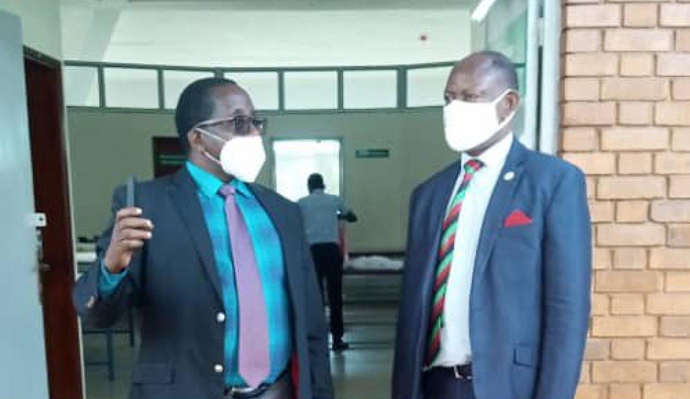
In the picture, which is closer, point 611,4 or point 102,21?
point 611,4

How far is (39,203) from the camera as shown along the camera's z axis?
2.91m

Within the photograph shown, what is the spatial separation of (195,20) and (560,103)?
18.7 feet

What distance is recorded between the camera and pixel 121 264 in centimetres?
109

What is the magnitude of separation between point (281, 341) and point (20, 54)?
186 centimetres

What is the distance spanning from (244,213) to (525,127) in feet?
3.49

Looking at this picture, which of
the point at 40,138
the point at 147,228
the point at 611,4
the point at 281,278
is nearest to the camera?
the point at 147,228

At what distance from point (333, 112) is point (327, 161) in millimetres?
702

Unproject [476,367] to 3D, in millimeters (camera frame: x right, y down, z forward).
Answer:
(324, 414, 1276)

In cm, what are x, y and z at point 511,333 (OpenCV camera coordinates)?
(41, 33, 126)

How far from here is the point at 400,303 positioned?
1519 mm

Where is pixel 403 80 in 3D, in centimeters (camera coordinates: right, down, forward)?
(82, -165, 722)

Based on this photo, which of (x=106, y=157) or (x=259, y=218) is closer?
(x=259, y=218)

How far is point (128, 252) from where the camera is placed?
3.52ft

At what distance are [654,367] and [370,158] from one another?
581 cm

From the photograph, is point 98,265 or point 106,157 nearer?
point 98,265

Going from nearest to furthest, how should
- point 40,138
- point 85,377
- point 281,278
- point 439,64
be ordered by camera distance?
point 281,278
point 40,138
point 85,377
point 439,64

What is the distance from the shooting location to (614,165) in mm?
1672

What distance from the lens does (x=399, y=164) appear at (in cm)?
734

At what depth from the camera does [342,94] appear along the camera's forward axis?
741cm

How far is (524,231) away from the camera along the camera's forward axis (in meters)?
1.24

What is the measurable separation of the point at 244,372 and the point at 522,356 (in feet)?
2.22

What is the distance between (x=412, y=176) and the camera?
7.31 meters
